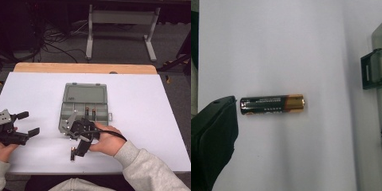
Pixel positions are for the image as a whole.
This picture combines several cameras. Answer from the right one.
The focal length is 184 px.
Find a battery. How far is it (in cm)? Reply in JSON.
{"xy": [272, 104], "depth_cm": 14.1}
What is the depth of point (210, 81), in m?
0.157
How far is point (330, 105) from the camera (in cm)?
15.4
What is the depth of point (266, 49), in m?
0.159
